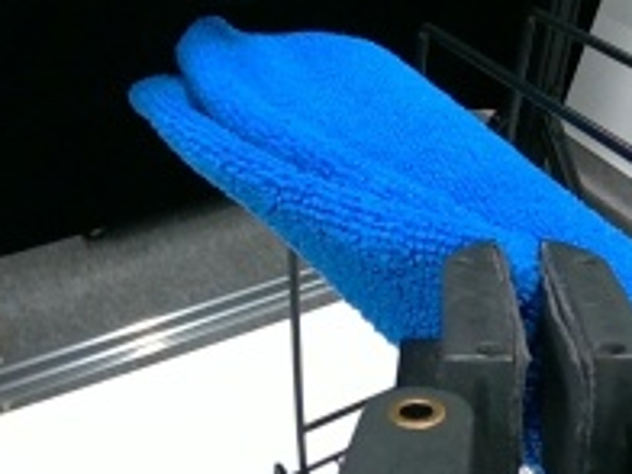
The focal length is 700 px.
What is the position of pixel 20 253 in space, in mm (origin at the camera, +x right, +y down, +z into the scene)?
(-582, 34, 1559)

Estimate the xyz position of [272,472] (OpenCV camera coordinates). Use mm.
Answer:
(-23, 136, 412)

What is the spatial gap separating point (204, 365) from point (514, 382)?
423 millimetres

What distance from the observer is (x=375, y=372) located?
0.466 m

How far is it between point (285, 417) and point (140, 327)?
3.314 ft

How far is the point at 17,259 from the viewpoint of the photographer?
5.074 ft

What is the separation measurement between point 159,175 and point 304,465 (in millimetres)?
1148

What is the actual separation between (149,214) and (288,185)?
139.2cm

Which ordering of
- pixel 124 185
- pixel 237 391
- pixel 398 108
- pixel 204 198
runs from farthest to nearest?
pixel 204 198 → pixel 124 185 → pixel 237 391 → pixel 398 108

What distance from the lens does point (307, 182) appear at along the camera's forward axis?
15.2cm

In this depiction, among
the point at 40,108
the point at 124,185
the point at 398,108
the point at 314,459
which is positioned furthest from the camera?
the point at 124,185

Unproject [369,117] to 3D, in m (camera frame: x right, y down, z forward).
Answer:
(0.014, -0.030, 0.179)

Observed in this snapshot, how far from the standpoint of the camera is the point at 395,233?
0.428ft

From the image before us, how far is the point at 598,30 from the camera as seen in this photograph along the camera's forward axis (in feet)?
5.189

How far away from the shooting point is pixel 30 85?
1.260 m

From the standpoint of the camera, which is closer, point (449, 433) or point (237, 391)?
point (449, 433)

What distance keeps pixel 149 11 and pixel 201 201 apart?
53.9 cm

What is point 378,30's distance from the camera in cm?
139.5

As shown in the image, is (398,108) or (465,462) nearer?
(465,462)

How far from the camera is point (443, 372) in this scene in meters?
0.075

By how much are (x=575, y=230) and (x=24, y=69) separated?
4.077 ft

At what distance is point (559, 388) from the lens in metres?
0.081

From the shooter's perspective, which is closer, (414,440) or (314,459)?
(414,440)
